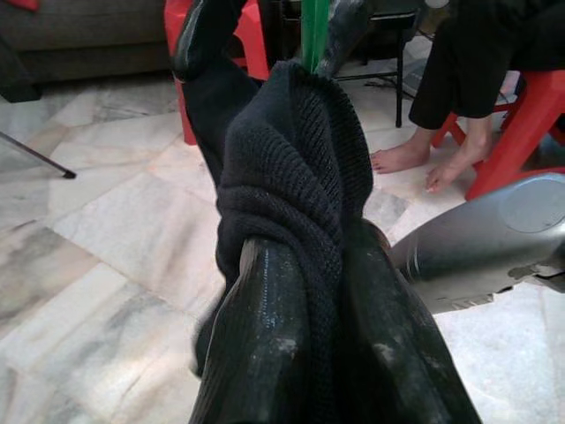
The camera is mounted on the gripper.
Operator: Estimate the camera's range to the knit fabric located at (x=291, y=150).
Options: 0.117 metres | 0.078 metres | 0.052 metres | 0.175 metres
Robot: 0.078 metres
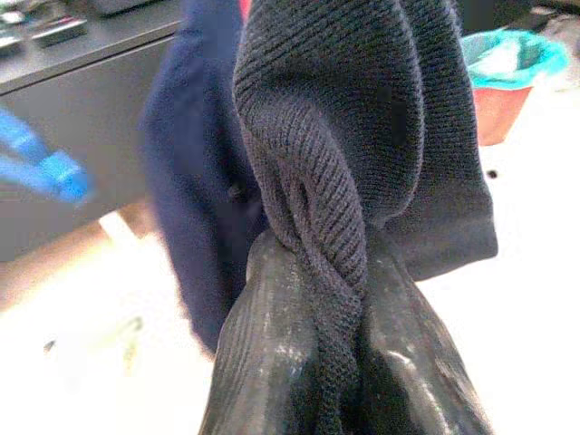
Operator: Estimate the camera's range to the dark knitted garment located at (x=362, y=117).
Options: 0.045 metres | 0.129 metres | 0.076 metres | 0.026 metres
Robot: 0.076 metres
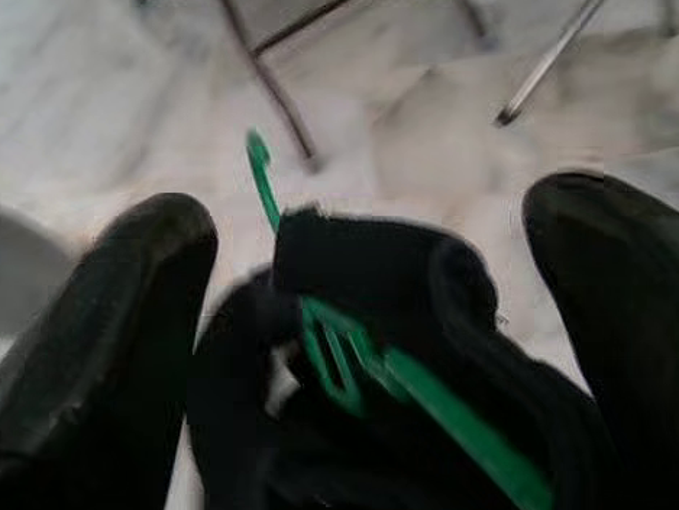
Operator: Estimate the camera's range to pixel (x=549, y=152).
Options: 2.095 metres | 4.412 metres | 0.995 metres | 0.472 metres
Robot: 0.995 metres
